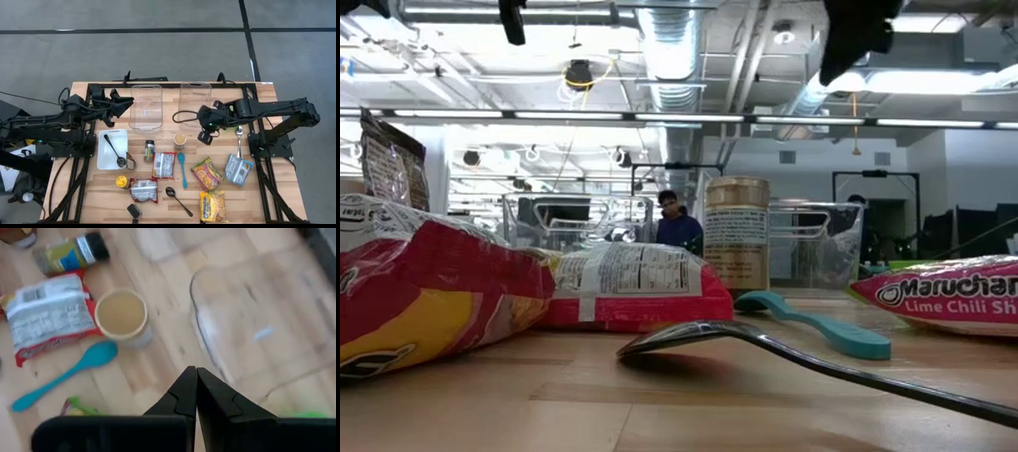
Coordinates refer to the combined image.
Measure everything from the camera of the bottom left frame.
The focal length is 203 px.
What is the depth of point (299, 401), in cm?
33.6
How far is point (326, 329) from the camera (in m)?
0.358
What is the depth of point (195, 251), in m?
0.364
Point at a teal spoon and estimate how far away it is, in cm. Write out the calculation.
Position in the image: (66, 374)
Opposite edges: (12, 403), (116, 345)
Span in the image = √((116 - 12)² + (403 - 345)²) = 119 px
True span ≈ 17.3 cm
Depth = focal length × true span / span in the image = 203 × 17.3 / 119 = 29.5 cm
